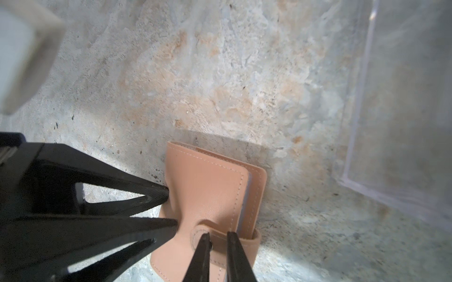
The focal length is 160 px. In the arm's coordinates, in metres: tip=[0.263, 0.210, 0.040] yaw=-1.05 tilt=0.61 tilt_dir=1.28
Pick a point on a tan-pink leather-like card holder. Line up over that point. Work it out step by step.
Tan-pink leather-like card holder: at (215, 185)
Going straight down, the gripper lands at: (225, 233)
Offset right in the image ≈ -0.010 m
Offset up in the image ≈ 0.027 m
Image right, in the arm's axes = (cos(yaw), sin(yaw)) = (cos(-1.05), sin(-1.05)) = (0.498, -0.867)
Image up, in the arm's axes = (-sin(yaw), cos(yaw)) = (0.867, 0.498)
Move = offset right * image right + offset up * image up = -0.010 * (0.498, -0.867) + 0.027 * (0.867, 0.498) = (0.018, 0.022) m
Goal = tip + move = (0.263, 0.210) + (0.018, 0.022) = (0.281, 0.232) m
Length of the move = sqrt(0.018^2 + 0.022^2) = 0.028 m
Lined up already (within 0.02 m)? 0.028 >= 0.02, so no
